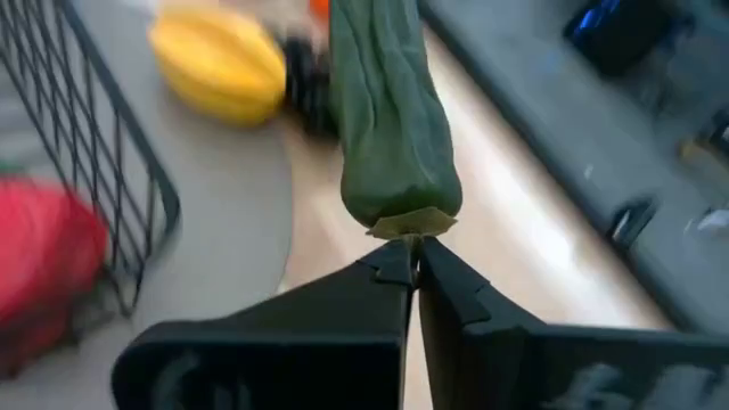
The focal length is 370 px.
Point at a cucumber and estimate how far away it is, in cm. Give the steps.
Pixel: (387, 114)
Opposite edges: (334, 116), (440, 102)
Span in pixels = √((440 - 334)² + (116 - 102)²) = 107 px
True span ≈ 3.8 cm
Distance = focal length × true span / span in pixels = 370 × 3.8 / 107 = 13.1 cm
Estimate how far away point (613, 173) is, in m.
1.900
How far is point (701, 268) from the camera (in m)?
1.608
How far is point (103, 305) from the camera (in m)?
0.202
